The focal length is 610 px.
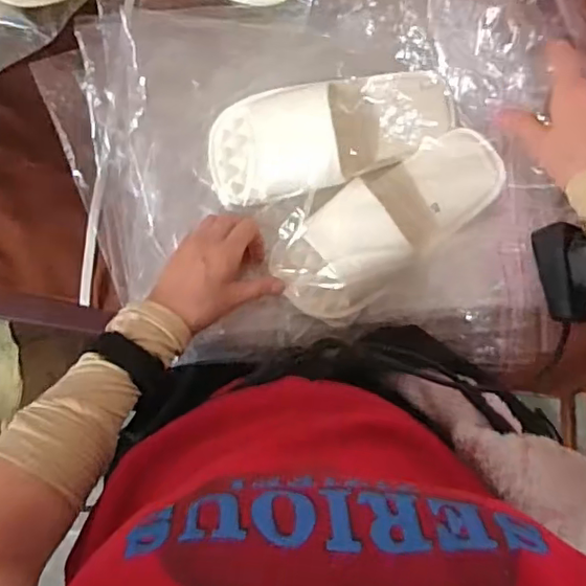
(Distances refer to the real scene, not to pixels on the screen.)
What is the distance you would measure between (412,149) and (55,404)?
38.5 cm

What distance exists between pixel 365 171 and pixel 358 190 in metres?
0.042

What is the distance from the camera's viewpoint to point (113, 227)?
57.8 cm

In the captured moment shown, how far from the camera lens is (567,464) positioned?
421 mm

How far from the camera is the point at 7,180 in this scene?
1.860 feet

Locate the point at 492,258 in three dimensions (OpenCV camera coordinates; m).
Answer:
(0.191, -0.033, 0.582)

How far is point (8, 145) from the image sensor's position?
1.843 ft

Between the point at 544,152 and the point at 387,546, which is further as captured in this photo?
the point at 544,152

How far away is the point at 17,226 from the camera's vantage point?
575 millimetres

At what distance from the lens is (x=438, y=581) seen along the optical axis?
259 mm

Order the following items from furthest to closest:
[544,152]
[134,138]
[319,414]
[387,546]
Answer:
1. [134,138]
2. [544,152]
3. [319,414]
4. [387,546]

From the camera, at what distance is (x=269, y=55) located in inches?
22.20

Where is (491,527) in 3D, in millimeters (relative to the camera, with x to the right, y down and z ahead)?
(92, 109, 283)

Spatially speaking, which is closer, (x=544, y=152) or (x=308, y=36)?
(x=544, y=152)

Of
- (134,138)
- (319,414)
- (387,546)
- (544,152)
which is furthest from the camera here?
(134,138)

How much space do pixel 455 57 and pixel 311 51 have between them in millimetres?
136

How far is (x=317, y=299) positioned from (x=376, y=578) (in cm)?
33.5

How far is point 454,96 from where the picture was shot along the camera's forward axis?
0.586 meters

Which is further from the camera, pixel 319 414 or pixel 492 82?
pixel 492 82

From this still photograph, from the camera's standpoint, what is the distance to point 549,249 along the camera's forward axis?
43.6 centimetres

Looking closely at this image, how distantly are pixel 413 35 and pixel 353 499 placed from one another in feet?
1.459

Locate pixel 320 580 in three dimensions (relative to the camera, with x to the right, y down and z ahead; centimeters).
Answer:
(1.2, 12.0, 25.5)

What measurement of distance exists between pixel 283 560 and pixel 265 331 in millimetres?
340
